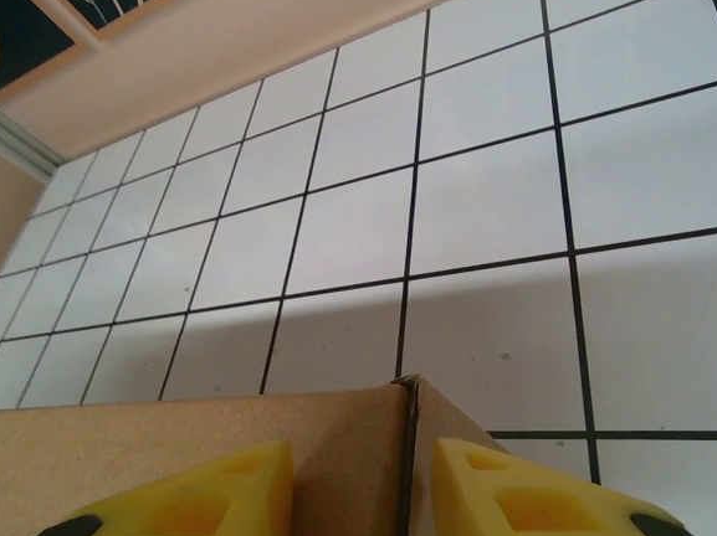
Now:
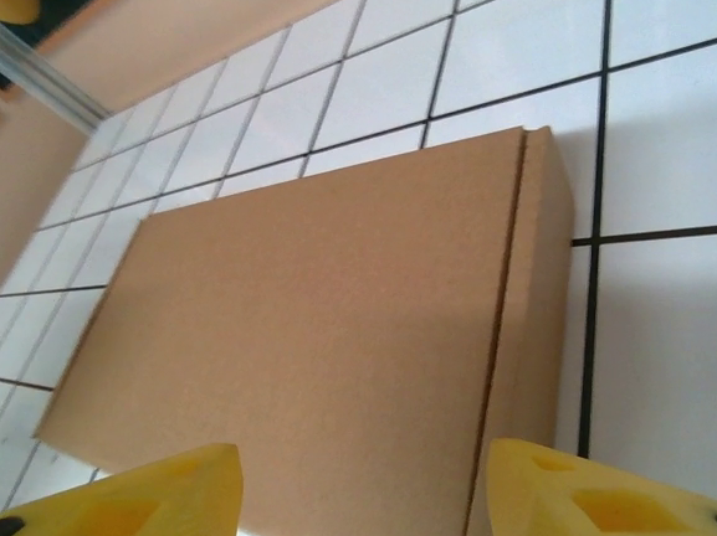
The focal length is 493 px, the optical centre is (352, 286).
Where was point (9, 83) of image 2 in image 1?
out of view
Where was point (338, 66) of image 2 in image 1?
[320, 117]
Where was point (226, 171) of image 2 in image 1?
[219, 212]
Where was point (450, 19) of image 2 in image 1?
[420, 80]
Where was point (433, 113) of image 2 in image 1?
[419, 158]
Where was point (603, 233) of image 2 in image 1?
[576, 248]
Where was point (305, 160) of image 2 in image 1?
[302, 200]
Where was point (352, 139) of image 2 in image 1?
[346, 180]
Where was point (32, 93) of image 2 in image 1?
out of view
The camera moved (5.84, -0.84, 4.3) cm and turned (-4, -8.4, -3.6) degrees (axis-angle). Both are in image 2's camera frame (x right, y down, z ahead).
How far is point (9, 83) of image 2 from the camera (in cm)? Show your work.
Same point in image 1: out of view, so can't triangulate
Estimated depth ≈ 70.9 cm
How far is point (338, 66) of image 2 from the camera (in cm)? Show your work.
Same point in image 1: (320, 117)
Lens distortion: small
Without the rotation = (320, 117) rotated by (4, 8.4, 3.6) degrees = (405, 78)
Parallax in x = 405 - 338 = 67 px
Pixels from centre = 405 - 352 = 53 px
Depth = (focal length × move right - pixels from centre × move ahead) / parallax = (493 × 5.84 - 53 × 4.3) / 67 = (2879.12 - 227.9) / 67 = 2651.22 / 67 = 39.6 cm
